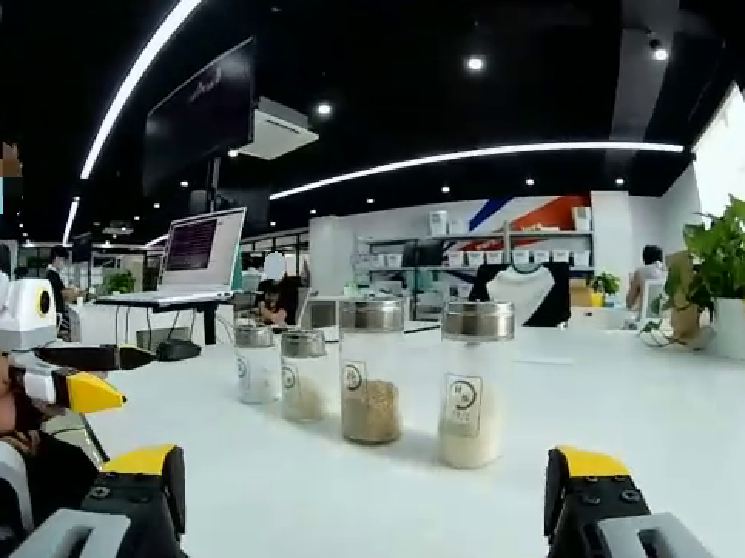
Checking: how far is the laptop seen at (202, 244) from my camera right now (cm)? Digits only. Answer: 87
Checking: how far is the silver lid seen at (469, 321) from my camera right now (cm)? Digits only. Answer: 20
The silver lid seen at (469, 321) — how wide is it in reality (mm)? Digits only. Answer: 25
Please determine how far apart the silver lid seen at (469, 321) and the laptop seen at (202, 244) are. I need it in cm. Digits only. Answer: 88
